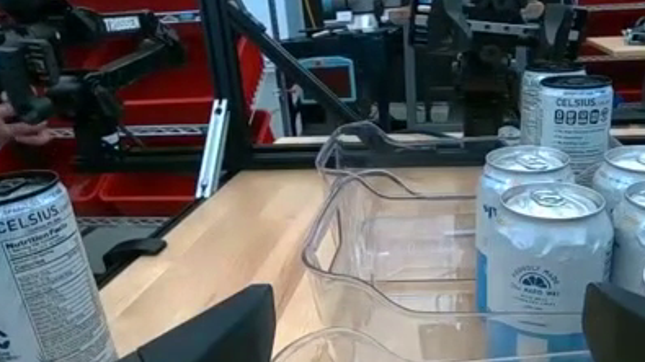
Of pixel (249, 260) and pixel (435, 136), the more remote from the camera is pixel (435, 136).
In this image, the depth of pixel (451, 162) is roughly 73 cm.
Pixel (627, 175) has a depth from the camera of 30 cm.
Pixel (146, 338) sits 42 cm from the camera.
